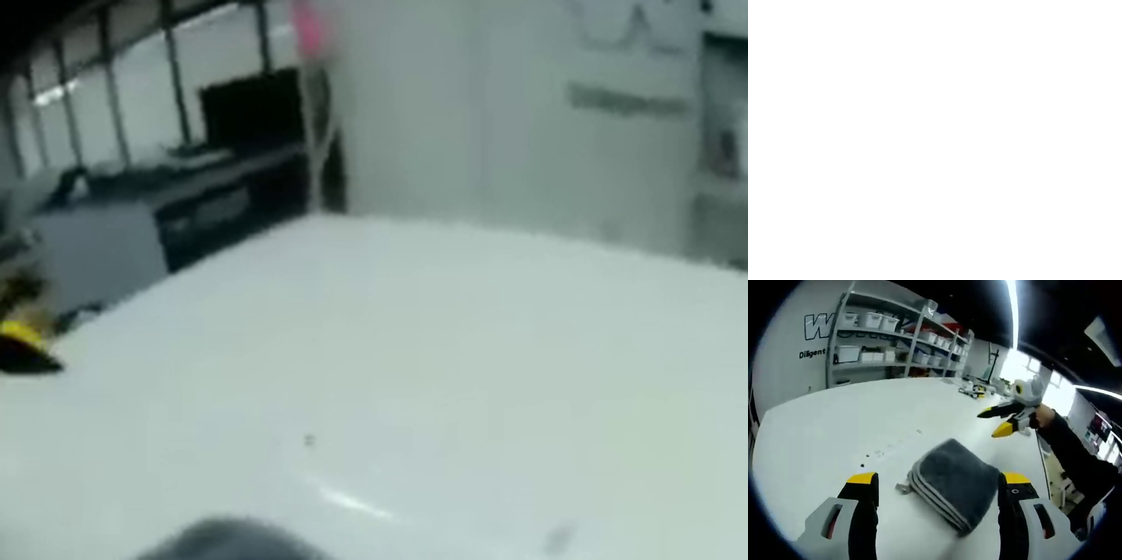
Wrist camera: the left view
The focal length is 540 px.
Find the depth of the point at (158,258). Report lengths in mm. It's 2120 millimeters away.
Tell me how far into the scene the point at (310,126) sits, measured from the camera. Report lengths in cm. It's 264.3 centimeters away.
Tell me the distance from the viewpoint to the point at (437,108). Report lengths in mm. The depth is 2483 millimeters.
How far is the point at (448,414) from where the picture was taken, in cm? Roughly 42.3 centimeters.
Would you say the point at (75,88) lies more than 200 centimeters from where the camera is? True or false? true
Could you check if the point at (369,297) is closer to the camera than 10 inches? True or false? false
